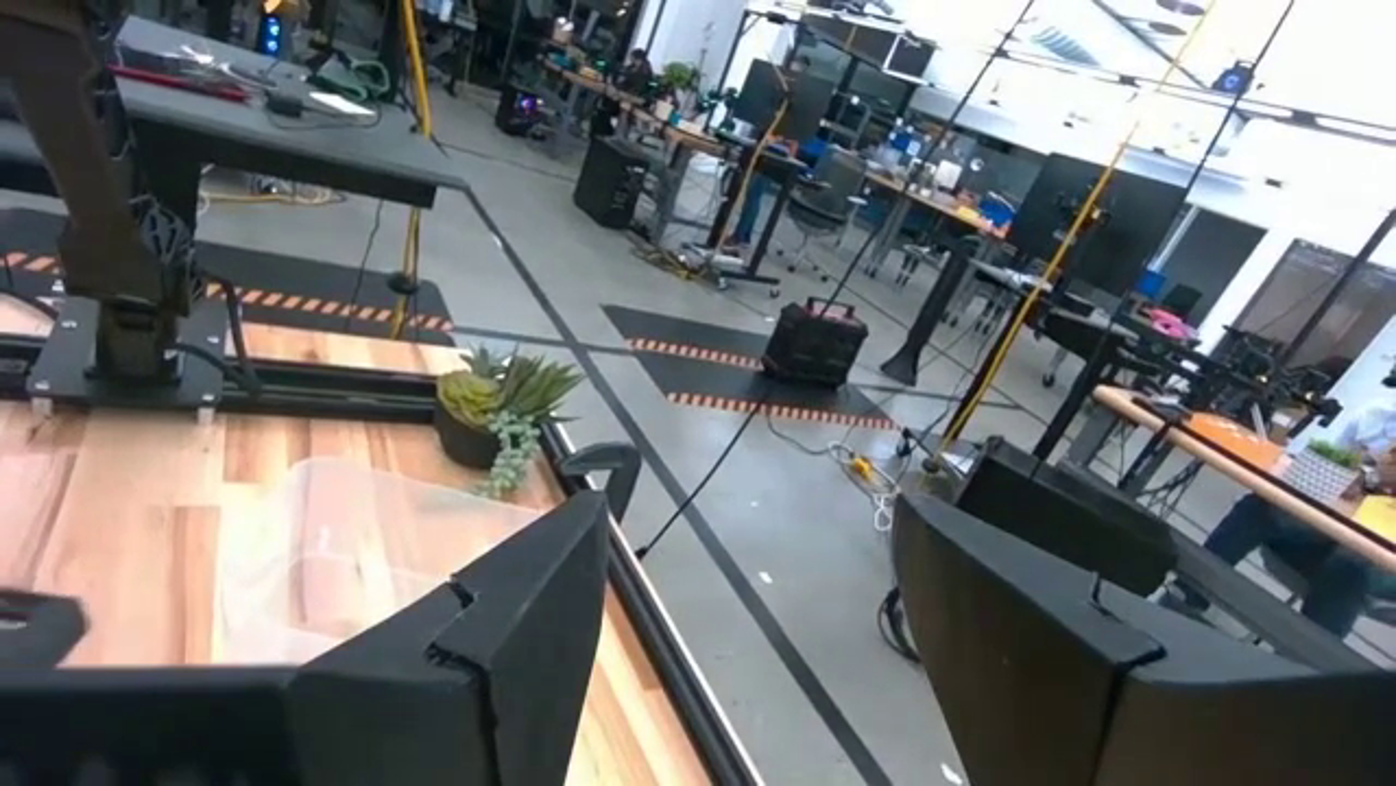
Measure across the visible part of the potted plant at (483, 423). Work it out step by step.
Physical span ≈ 11.8 cm
Endpoints: (461, 462), (522, 357)
Span in the image = √((522 − 461)² + (462 − 357)²) = 121 px
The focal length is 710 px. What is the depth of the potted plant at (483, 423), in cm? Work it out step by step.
Distance = focal length × physical span / span in the image = 710 × 11.8 / 121 = 69.2 cm
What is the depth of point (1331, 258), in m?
3.976
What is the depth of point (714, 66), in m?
5.227
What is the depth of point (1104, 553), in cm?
210.6
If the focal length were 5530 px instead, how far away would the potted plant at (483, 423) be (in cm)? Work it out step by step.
Distance = focal length × physical span / span in the image = 5530 × 11.8 / 121 = 539.3 cm
